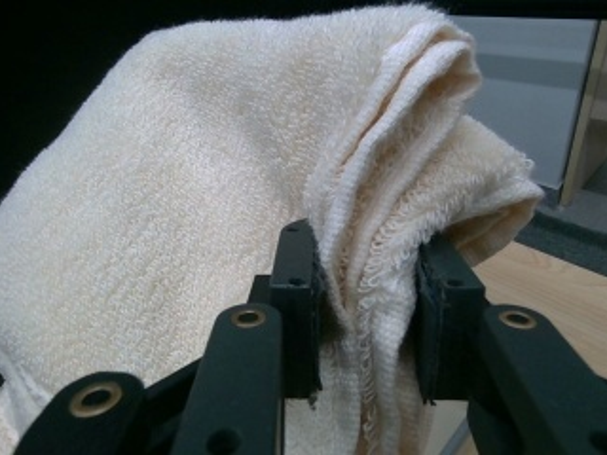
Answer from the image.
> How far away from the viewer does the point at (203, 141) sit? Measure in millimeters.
124 millimeters
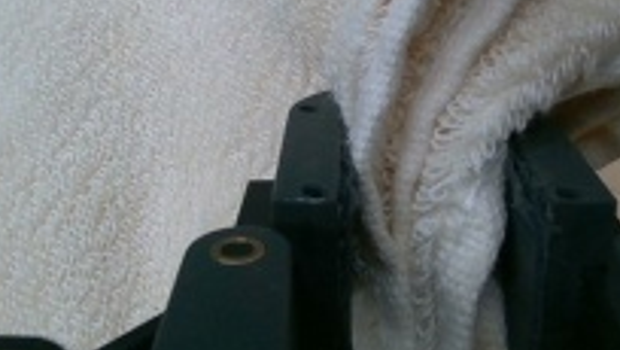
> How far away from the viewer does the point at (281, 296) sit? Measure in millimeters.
64 millimeters
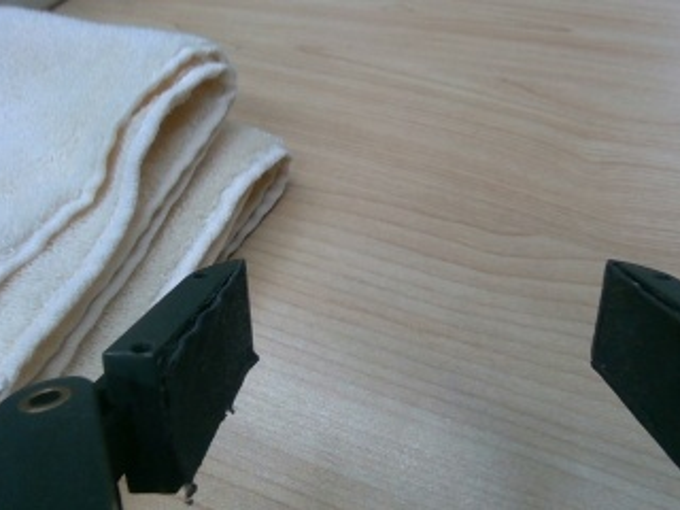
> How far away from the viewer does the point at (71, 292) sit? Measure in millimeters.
133 millimeters
